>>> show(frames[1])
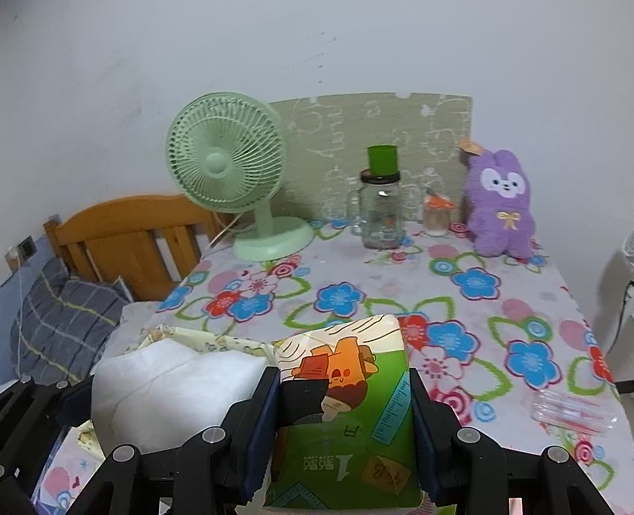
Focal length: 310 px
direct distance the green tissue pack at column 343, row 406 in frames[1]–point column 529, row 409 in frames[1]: 285 millimetres
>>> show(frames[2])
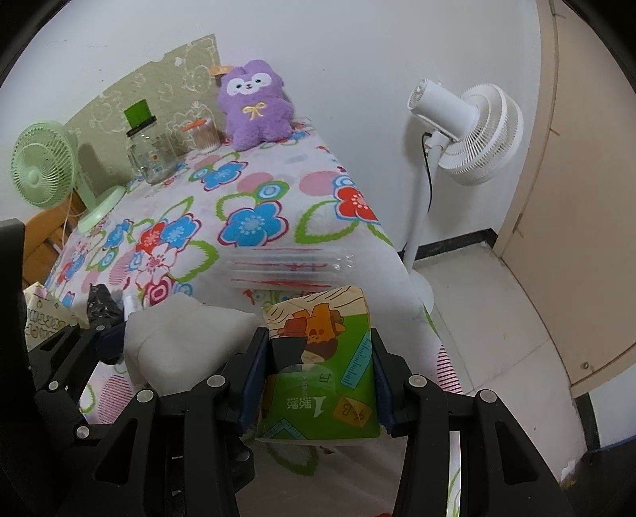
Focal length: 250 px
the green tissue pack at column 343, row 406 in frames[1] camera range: 93 millimetres
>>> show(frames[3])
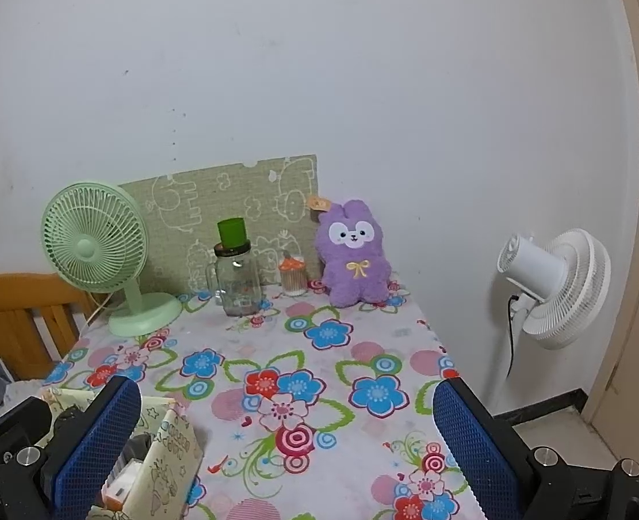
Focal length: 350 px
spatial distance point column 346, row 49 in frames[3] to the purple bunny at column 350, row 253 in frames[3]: 434 millimetres
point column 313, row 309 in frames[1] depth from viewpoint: 446 millimetres
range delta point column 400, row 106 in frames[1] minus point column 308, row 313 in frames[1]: 118 millimetres
